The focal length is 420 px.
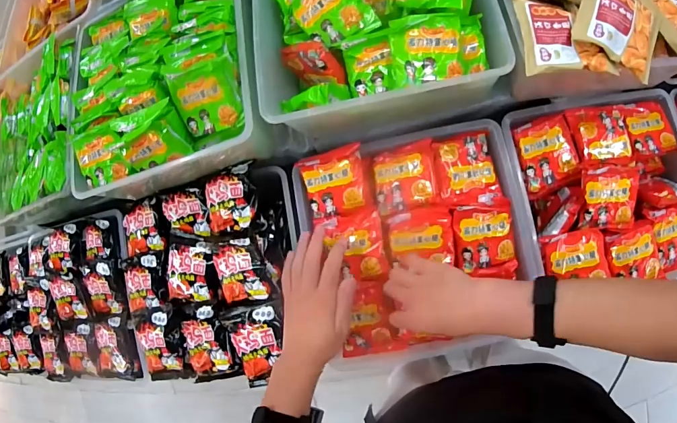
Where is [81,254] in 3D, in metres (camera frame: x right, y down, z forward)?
(-0.474, 0.082, 0.651)

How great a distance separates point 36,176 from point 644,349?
0.801m

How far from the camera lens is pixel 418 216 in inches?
21.20

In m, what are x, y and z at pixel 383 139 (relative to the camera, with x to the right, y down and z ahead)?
(0.064, -0.103, 0.589)

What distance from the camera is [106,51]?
21.02 inches

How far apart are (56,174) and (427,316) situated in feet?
1.789

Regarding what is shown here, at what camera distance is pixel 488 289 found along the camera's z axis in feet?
1.253

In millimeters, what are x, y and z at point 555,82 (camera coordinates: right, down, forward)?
(309, -186, 515)

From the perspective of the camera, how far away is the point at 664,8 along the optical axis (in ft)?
1.150

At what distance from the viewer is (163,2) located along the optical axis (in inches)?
19.65

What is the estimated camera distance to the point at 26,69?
62.1 centimetres

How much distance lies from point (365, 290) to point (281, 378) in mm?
165

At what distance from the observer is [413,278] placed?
471 mm

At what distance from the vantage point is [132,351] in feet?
2.032

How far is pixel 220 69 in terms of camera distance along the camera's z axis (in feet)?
1.462
